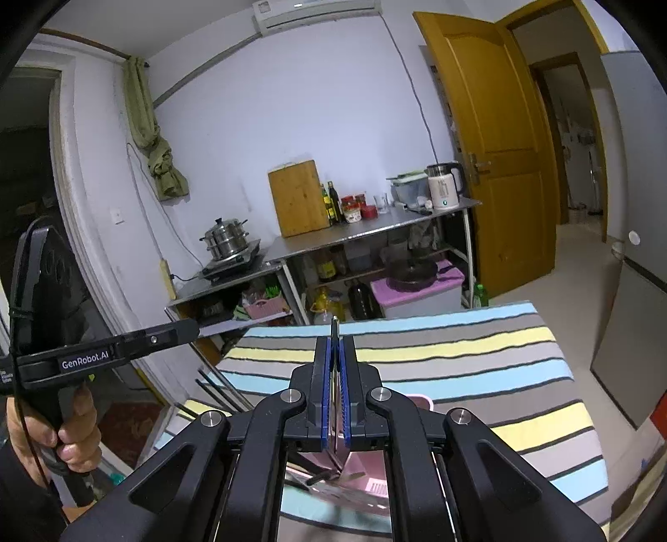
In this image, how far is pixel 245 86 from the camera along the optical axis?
4.091ft

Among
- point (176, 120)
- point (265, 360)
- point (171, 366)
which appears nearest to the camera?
point (265, 360)

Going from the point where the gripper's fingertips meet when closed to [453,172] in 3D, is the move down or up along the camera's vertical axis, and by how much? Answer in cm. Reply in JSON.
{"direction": "up", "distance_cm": 58.4}

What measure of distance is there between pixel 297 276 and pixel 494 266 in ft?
4.116

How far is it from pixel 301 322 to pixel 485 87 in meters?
1.782

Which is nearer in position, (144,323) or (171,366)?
(144,323)

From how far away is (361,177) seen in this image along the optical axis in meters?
1.529

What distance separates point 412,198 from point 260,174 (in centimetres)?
94.8

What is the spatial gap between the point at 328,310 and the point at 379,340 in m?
1.095

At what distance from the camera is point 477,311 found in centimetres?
49.5

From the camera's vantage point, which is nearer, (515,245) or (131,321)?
(131,321)

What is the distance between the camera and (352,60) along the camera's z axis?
120.5cm

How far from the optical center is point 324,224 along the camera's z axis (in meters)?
1.543

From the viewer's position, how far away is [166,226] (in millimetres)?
1386

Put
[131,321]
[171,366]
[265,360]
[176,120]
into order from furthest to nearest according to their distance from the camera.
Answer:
[176,120], [171,366], [131,321], [265,360]

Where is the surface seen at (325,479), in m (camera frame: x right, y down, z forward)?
(-0.006, 0.178, 0.178)

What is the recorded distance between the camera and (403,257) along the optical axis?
1.539 m

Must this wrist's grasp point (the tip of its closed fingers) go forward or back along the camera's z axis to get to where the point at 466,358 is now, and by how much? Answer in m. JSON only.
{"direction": "forward", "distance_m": 0.252}

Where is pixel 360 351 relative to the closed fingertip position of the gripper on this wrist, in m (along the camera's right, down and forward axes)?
(0.056, 0.107, 0.370)

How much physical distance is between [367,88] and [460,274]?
4.264 ft

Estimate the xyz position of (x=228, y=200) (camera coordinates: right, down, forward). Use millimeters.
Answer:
(-683, -522, 1544)

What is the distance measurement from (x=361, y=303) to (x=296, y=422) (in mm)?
1641

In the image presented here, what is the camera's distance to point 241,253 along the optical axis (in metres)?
1.315

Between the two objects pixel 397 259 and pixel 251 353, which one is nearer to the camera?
pixel 251 353

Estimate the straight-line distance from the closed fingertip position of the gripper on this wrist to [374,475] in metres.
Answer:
0.238

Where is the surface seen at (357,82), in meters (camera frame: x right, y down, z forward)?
(0.159, -1.261, 1.277)

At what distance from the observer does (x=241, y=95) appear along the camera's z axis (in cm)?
127.2
